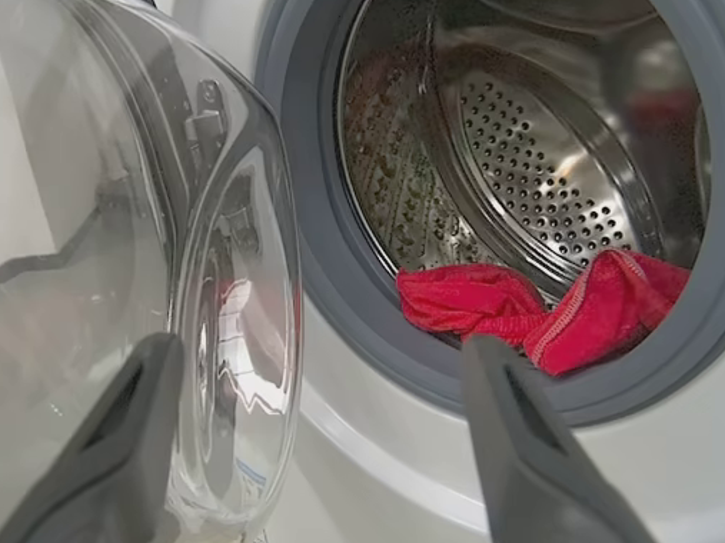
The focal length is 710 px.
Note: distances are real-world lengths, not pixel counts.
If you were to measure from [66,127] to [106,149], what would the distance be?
0.063ft

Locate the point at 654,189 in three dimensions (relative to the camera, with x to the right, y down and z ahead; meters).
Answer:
(0.288, -0.082, 0.728)

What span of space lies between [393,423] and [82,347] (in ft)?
1.073

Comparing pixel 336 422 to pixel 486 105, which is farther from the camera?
pixel 486 105

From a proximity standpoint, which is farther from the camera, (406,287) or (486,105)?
(486,105)

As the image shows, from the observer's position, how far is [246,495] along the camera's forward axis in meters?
0.302

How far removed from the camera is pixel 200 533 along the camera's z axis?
264 mm

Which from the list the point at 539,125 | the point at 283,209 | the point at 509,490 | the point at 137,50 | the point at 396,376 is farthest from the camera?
the point at 539,125

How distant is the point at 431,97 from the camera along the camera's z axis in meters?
0.834

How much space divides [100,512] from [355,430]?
1.654ft

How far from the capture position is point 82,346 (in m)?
0.254

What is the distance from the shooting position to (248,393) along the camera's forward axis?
1.095 ft

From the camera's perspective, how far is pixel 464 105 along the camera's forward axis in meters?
0.837

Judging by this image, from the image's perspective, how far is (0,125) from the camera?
236 mm

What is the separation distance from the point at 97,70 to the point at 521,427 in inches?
9.90

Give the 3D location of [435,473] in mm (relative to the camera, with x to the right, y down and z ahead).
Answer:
(54, 152, 530)

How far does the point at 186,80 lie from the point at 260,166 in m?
0.061

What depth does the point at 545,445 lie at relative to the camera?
8.3 cm

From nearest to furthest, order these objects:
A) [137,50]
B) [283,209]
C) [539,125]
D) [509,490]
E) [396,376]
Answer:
[509,490]
[137,50]
[283,209]
[396,376]
[539,125]

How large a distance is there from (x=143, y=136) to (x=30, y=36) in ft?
0.188

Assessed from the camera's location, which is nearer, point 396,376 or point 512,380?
point 512,380

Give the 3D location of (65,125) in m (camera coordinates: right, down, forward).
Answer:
(-0.114, -0.056, 0.259)

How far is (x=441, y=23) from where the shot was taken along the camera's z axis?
2.619 ft
